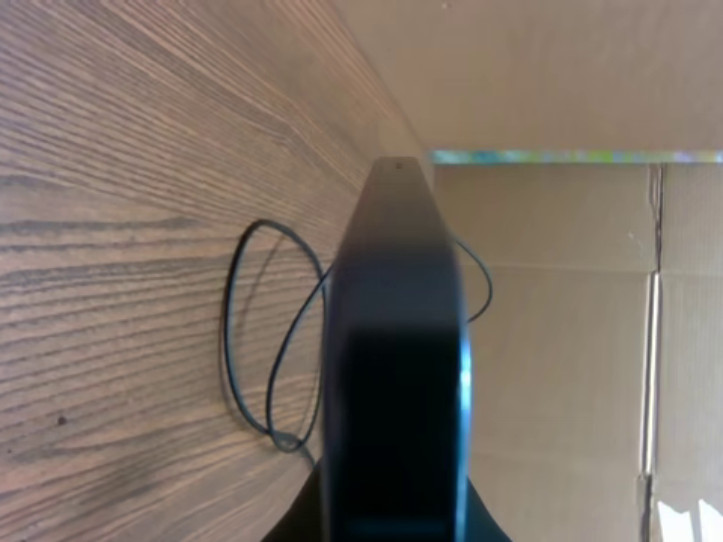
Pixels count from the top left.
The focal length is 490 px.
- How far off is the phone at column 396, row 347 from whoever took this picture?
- Roughly 1.9 in.
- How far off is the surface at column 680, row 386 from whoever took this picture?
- Roughly 34.8 in.
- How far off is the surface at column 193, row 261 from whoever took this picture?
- Roughly 12.7 in.
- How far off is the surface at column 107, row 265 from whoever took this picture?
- Roughly 10.2 in.
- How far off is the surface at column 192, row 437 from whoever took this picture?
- Roughly 12.9 in.
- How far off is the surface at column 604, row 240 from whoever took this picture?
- Roughly 36.9 in.
